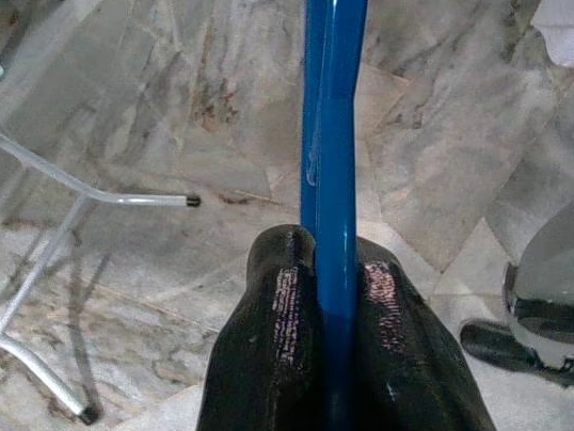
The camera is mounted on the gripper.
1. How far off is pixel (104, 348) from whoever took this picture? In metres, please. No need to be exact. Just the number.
0.90
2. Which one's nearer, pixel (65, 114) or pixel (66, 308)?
pixel (66, 308)
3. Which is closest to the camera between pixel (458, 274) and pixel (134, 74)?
pixel (458, 274)
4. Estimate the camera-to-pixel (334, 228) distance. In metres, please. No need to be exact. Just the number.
0.07
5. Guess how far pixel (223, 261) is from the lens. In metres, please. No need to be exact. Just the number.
0.92
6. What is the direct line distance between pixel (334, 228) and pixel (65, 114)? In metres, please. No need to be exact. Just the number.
1.39
